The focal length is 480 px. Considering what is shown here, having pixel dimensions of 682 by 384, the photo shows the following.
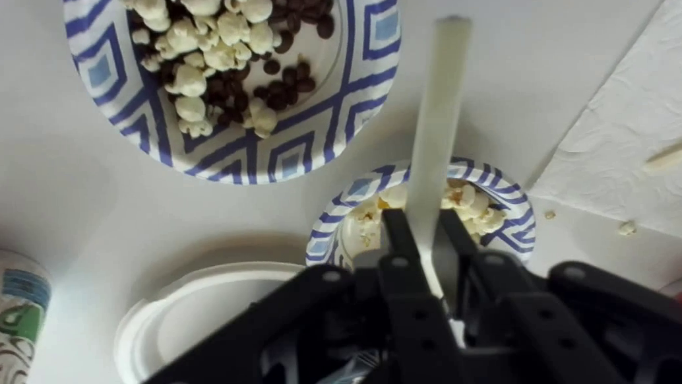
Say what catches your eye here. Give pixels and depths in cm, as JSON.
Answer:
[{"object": "flat pale stick", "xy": [440, 102], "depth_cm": 15.0}]

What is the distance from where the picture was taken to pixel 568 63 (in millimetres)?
281

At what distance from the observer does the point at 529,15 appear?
262 millimetres

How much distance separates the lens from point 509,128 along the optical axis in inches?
11.96

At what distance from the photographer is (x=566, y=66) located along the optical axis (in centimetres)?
28.2

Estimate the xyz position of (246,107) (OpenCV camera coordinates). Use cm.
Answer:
(-5.3, -4.7, 26.8)

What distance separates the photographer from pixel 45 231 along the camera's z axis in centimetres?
31.8

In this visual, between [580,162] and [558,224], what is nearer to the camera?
[580,162]

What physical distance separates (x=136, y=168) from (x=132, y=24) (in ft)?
0.321

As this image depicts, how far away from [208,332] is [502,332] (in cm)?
33.1

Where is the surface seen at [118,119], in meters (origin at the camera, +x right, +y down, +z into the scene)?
(-0.106, -0.035, 0.228)

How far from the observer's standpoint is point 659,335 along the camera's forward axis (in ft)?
0.337

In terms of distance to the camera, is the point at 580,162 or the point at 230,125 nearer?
the point at 230,125

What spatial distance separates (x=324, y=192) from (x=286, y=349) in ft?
0.728

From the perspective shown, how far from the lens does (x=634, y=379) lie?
0.106m

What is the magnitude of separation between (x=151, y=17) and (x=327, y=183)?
145 mm

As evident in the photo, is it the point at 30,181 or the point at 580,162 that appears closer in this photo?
the point at 30,181

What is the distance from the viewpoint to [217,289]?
362mm
